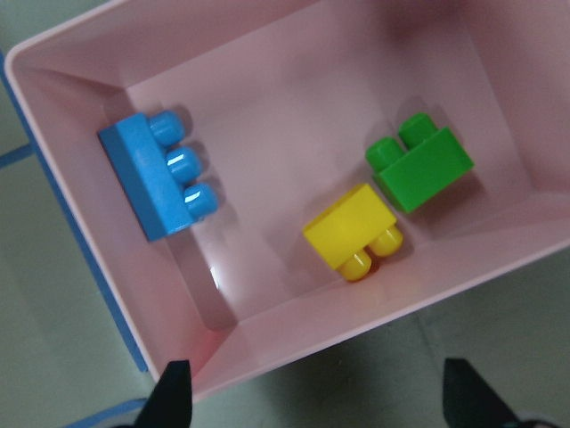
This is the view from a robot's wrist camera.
the green block at pixel x=412, y=176 vertical displacement from gripper boresight, wrist camera - up: 7 cm
approach-axis distance from fingertips to the green block at pixel x=412, y=176 - 16 cm
finger alignment to the yellow block at pixel x=359, y=222 - right: 4 cm / up: 3 cm
jaw tips to the yellow block at pixel x=359, y=222 forward along the gripper's pointing direction - 16 cm
gripper lateral delta to the green block at pixel x=412, y=176 - right: 8 cm
